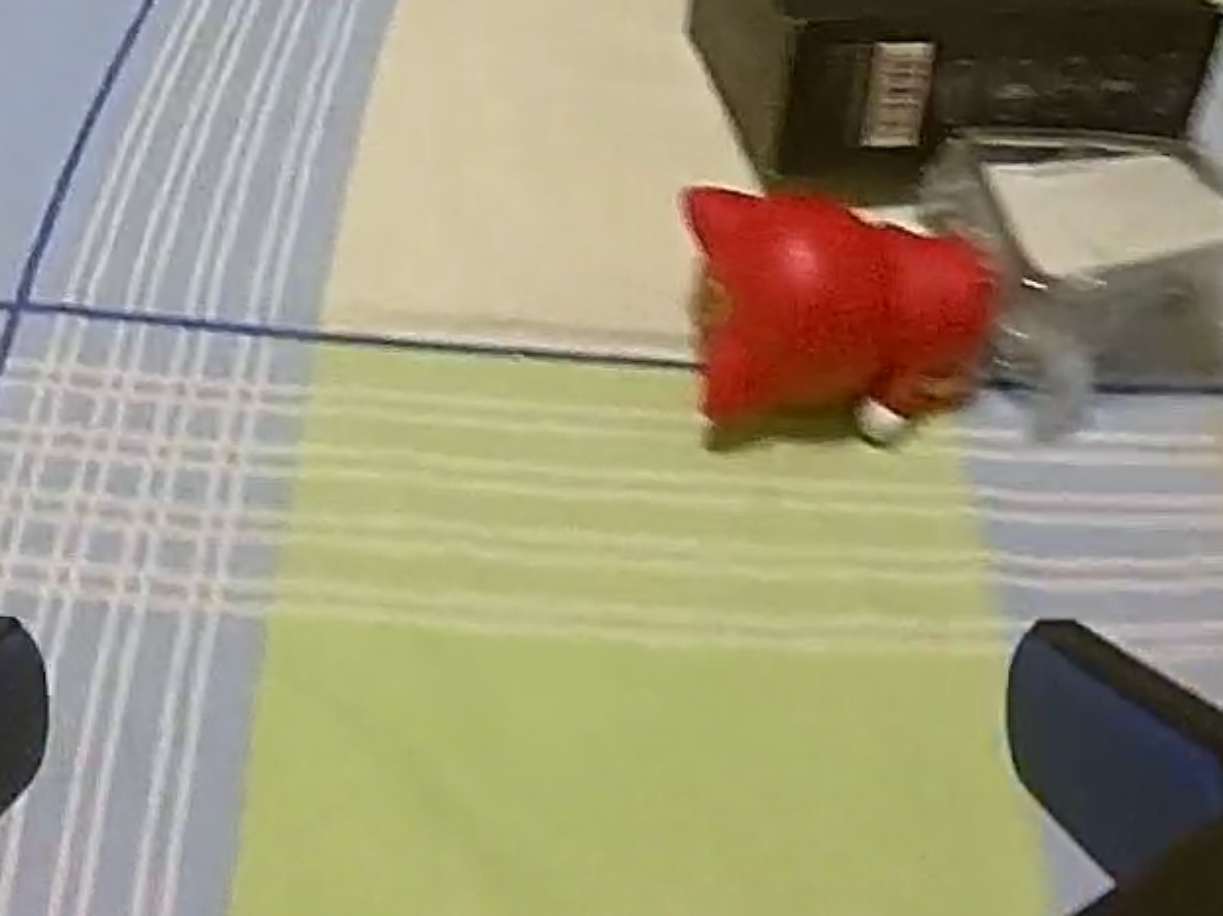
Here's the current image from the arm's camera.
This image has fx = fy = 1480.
1. Would lifting the red cat figurine straight up in the picture leave it on the left side of the image? Return JSON.
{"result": "no"}
2. In standard image coordinates, is the x value of the red cat figurine less than half the image width? Return JSON.
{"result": "no"}
3. If the image were cropped to keep only x < width / 2, would the black box at 849,24 be cut out? Return JSON.
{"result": "yes"}
